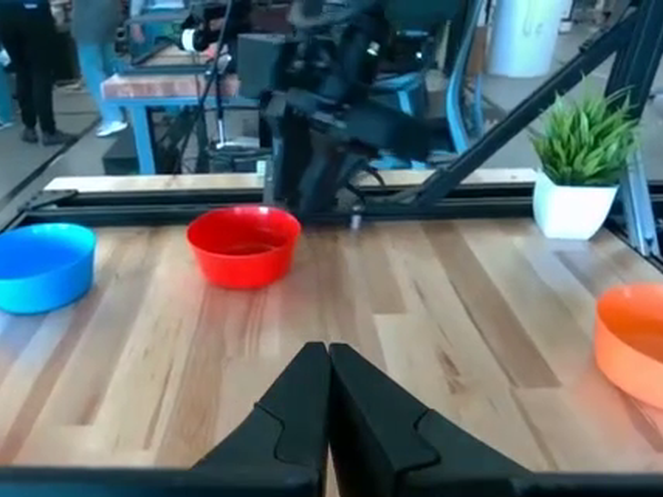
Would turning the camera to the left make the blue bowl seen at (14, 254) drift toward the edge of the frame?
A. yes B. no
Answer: B
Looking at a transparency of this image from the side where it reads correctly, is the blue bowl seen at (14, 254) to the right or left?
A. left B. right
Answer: A
